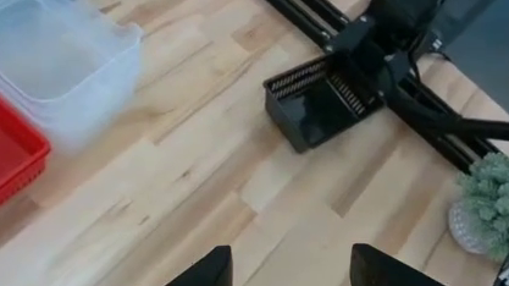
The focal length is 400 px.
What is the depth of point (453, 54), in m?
2.115
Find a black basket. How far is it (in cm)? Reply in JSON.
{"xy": [320, 98], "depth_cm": 60.5}
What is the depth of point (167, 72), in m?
0.553
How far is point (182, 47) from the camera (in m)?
0.575
